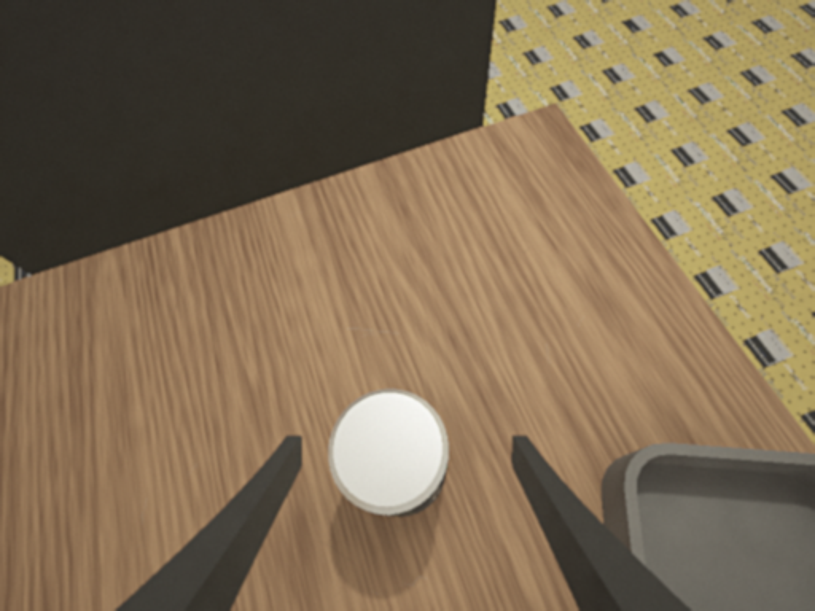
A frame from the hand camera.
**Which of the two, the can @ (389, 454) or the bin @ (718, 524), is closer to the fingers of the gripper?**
The can

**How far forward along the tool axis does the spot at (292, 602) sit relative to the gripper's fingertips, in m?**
Roughly 0.179 m

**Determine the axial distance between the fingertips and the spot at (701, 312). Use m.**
Roughly 0.280 m

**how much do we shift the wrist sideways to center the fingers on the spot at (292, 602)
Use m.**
0.087 m left

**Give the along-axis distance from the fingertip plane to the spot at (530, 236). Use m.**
Roughly 0.335 m

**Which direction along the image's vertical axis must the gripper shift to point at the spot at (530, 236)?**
Up

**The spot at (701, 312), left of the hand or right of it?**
Right

